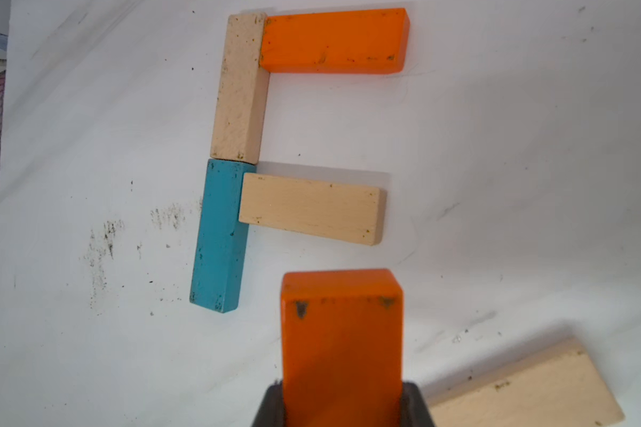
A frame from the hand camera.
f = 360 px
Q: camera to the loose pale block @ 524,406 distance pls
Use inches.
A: Roughly 6.1 inches
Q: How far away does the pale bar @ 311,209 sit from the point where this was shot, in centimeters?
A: Roughly 20.4 centimeters
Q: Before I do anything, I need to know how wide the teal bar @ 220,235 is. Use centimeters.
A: Roughly 3.3 centimeters
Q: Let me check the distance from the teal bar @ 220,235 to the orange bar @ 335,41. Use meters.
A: Roughly 0.130 meters
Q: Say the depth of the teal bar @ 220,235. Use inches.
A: Roughly 8.9 inches
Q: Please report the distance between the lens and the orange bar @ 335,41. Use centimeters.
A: Roughly 20.4 centimeters
